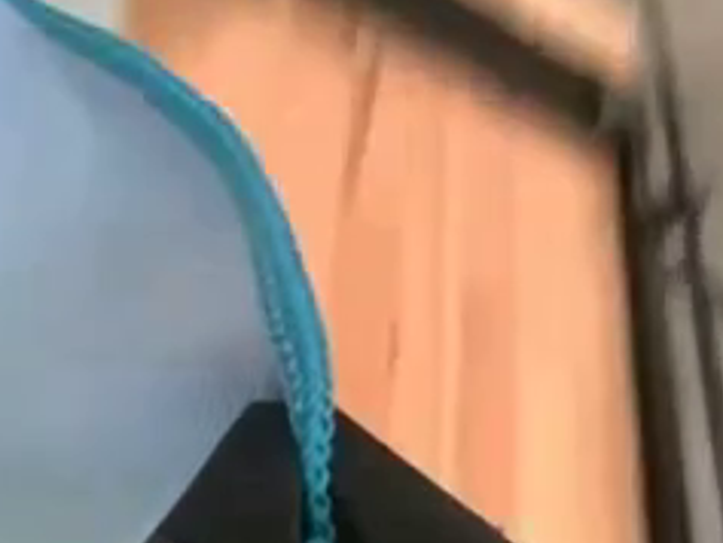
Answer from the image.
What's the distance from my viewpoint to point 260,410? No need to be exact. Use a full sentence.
Point 260,410 has a depth from the camera of 4 inches.
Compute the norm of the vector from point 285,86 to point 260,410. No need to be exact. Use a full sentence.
Measured in 3D, the distance from point 285,86 to point 260,410 is 21 inches.
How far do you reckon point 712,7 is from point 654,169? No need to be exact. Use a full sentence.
In the real scene, point 712,7 and point 654,169 are separated by 106 inches, point to point.
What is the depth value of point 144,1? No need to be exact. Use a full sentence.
The z-distance from the camera to point 144,1 is 23 inches.
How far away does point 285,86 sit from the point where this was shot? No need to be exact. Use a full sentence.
From the viewpoint of this photo, point 285,86 is 24 inches away.
